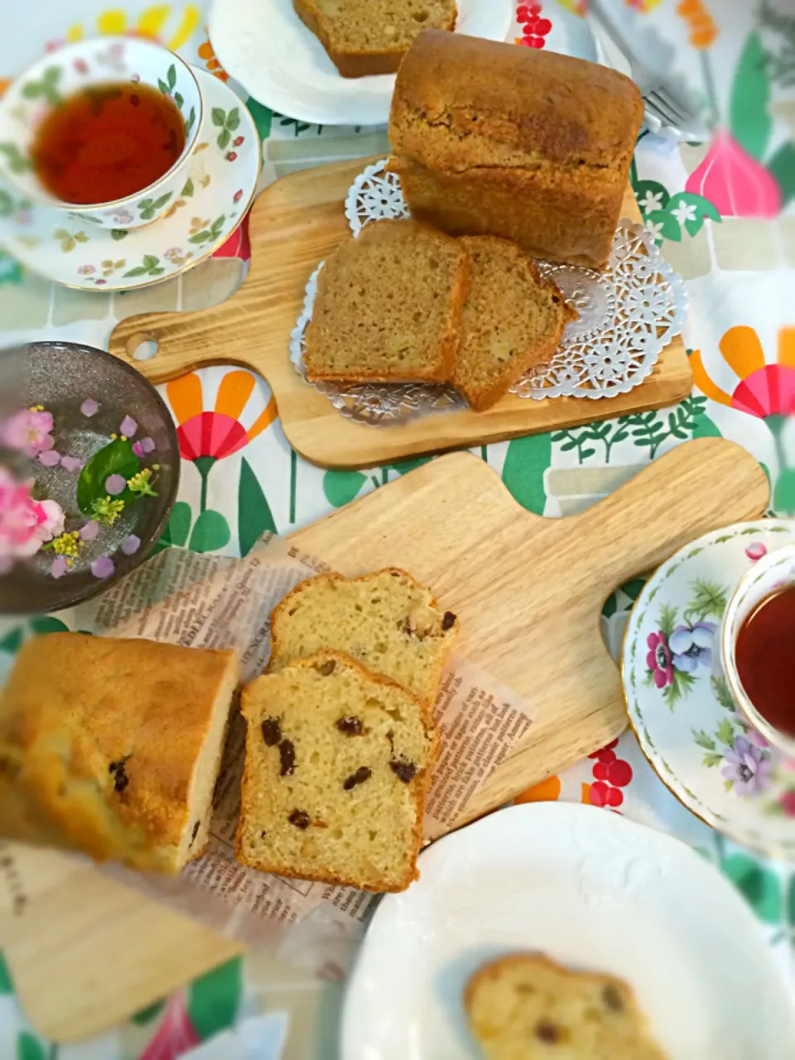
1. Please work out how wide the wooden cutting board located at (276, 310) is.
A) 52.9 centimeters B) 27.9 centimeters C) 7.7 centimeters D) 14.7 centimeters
D) 14.7 centimeters
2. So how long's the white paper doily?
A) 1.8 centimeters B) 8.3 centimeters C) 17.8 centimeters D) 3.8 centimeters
C) 17.8 centimeters
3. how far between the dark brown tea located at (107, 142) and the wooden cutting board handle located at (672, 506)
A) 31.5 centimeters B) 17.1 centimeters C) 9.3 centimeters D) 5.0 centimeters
A) 31.5 centimeters
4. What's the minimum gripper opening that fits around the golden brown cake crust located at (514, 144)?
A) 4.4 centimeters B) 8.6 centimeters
B) 8.6 centimeters
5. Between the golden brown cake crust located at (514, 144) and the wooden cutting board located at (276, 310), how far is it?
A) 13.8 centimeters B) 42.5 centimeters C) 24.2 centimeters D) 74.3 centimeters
A) 13.8 centimeters
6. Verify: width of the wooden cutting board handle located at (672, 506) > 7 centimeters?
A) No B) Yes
A) No
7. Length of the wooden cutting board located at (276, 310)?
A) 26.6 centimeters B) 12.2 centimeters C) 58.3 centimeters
A) 26.6 centimeters
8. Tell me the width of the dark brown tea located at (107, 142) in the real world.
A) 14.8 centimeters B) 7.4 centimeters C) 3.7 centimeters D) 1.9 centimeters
B) 7.4 centimeters
